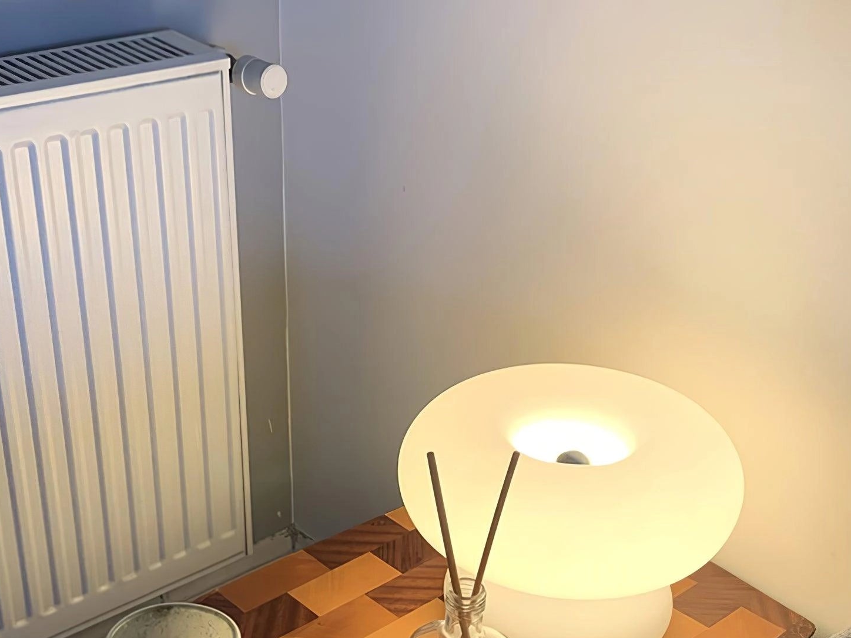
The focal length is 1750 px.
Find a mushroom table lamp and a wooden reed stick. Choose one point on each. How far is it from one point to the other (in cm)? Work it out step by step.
Mushroom table lamp: pixel (576, 504), depth ≈ 117.0 cm
Wooden reed stick: pixel (457, 591), depth ≈ 114.8 cm
Gap across the image ≈ 9.8 cm
Depth gap = 117.0 − 114.8 = 2.2 cm
Straight-line distance = √(gap across the image² + depth gap²) = √(9.8² + 2.2²) = 10.0 cm
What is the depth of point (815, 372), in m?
1.284
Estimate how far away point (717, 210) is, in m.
1.304
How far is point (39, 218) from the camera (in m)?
1.444
